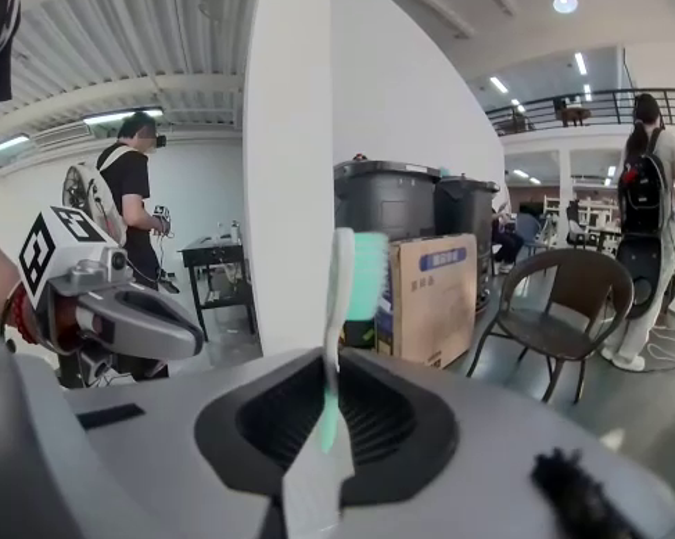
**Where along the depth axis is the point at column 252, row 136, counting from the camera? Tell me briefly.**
Its depth is about 0.435m.

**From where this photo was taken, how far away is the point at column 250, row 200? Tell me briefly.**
The camera is 0.479m from the point at column 250, row 200.

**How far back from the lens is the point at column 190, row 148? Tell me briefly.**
The depth is 2.904m.

